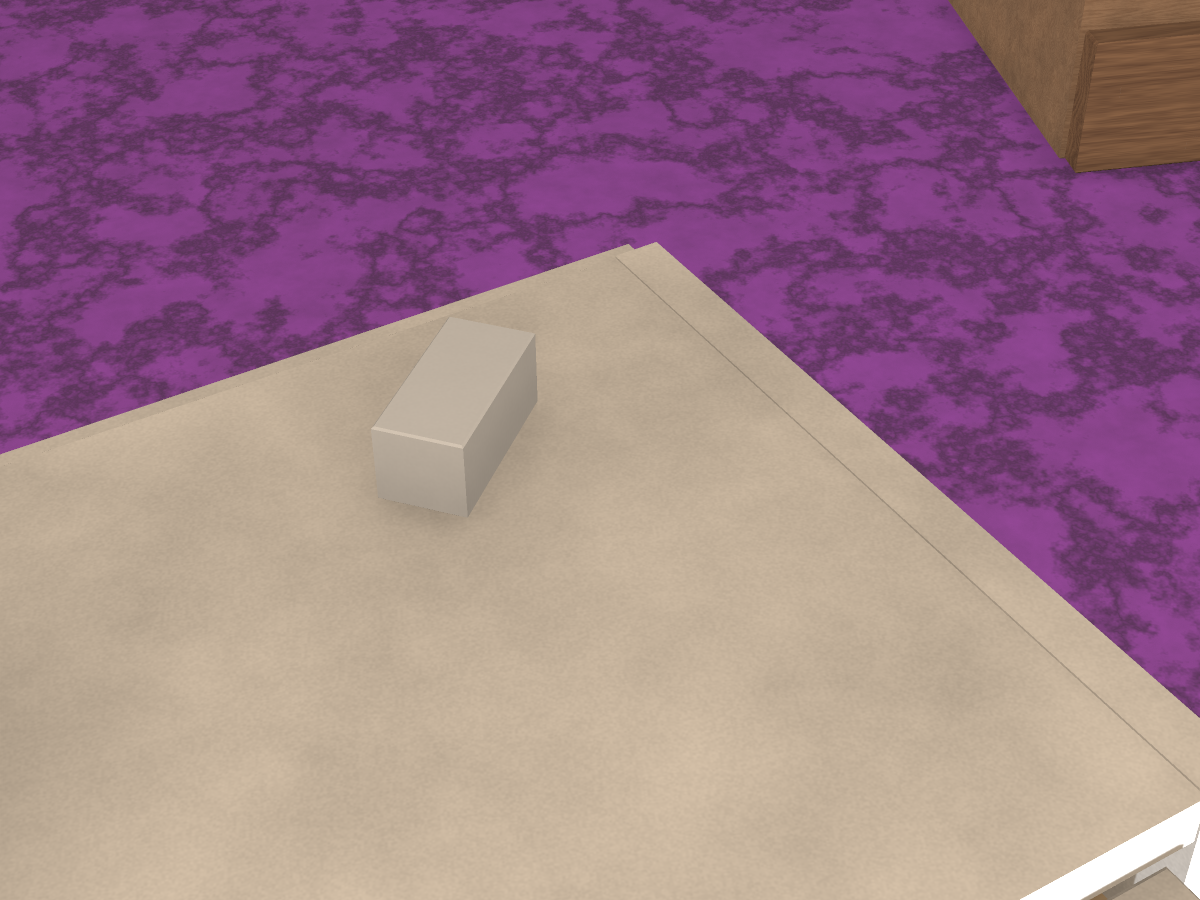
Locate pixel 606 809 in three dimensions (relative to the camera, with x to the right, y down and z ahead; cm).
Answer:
(0.1, 6.2, 32.7)

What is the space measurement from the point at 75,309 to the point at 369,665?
2.345m

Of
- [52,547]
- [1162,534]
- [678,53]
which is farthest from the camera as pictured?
[678,53]

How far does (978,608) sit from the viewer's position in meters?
0.365

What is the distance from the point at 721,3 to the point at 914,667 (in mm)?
3054

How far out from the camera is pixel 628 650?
0.357 meters

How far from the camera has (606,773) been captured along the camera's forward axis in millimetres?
333

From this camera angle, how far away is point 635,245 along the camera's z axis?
270.2cm

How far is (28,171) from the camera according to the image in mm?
2872

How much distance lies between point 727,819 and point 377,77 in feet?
9.429

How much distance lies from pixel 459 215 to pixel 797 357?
58.2 cm

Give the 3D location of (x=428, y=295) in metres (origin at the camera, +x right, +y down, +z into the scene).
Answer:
(-0.235, -0.212, 2.609)

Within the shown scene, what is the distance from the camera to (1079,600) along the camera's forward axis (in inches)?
84.00

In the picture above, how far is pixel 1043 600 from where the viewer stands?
0.366 meters

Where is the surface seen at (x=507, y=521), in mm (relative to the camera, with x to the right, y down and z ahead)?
(-19, 14, 385)

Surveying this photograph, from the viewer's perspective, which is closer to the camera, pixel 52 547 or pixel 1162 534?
pixel 52 547

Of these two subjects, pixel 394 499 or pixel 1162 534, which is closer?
pixel 394 499

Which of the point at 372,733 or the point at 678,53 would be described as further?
the point at 678,53

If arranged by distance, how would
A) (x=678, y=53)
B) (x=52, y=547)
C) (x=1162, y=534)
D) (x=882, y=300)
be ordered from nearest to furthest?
1. (x=52, y=547)
2. (x=1162, y=534)
3. (x=882, y=300)
4. (x=678, y=53)

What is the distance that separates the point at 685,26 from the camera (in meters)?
3.226

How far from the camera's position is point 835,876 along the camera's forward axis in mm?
316

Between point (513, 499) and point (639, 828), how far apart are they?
0.294 feet

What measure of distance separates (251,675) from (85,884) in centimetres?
5.2
